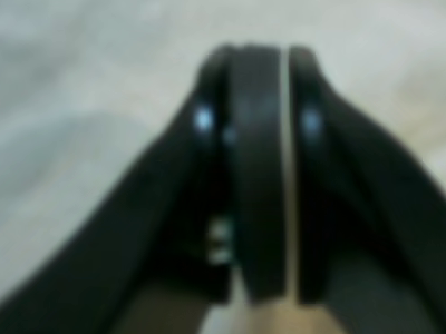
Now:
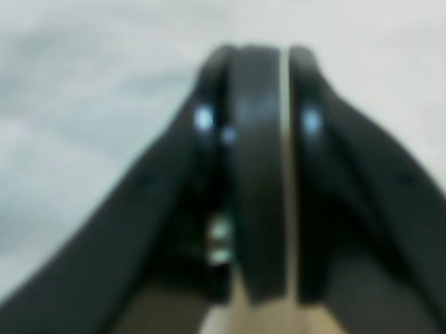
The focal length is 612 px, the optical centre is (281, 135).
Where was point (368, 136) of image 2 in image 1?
on the gripper
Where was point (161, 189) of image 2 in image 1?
on the gripper
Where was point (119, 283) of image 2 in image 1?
on the gripper
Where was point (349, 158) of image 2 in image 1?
on the gripper
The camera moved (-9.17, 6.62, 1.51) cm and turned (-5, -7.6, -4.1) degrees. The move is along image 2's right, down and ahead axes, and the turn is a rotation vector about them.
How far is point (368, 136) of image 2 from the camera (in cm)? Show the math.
Match in image 1: it moves with the camera, so can't triangulate
Depth ~ 8.9 cm
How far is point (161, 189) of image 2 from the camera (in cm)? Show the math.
Match in image 1: it moves with the camera, so can't triangulate
Depth ~ 8.1 cm
